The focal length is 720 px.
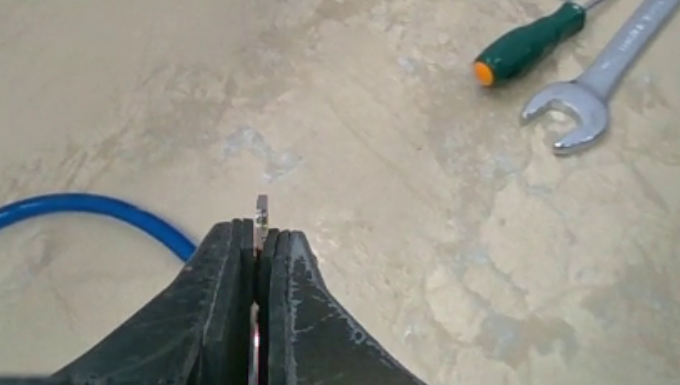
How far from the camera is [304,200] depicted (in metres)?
0.437

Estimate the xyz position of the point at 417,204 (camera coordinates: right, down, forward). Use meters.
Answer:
(0.044, 0.006, 0.426)

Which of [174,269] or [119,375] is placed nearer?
[119,375]

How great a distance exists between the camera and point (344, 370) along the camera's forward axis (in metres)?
0.078

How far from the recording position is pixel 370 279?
15.92 inches

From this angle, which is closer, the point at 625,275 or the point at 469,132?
the point at 625,275

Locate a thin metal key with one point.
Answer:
(262, 214)

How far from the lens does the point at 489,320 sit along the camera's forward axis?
1.261 ft

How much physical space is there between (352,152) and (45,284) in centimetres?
20.2

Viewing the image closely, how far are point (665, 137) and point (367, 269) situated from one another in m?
0.192

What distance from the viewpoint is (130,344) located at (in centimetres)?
8.5

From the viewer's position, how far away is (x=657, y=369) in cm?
36.1

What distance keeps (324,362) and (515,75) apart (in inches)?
16.34

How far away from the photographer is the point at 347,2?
0.526 m

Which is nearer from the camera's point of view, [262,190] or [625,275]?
[625,275]

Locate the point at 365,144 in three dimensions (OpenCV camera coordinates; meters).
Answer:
(0.015, -0.031, 0.454)

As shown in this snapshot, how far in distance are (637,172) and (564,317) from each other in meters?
0.101

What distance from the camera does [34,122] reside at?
502mm
